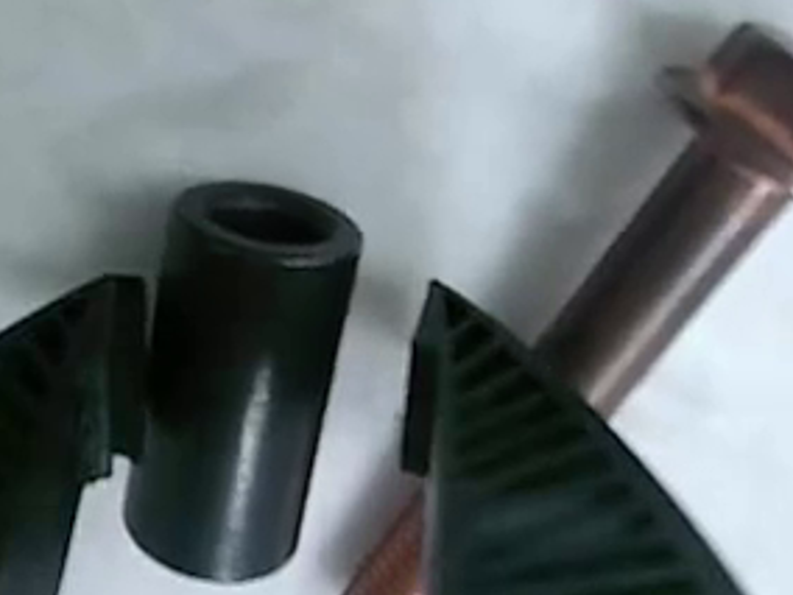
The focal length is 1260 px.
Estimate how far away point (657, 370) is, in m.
0.125
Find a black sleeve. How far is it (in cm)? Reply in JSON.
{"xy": [247, 409], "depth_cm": 11.5}
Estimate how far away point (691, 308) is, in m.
0.116
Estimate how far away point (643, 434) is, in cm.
12.8
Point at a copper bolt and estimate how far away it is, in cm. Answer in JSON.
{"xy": [671, 283], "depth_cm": 11.4}
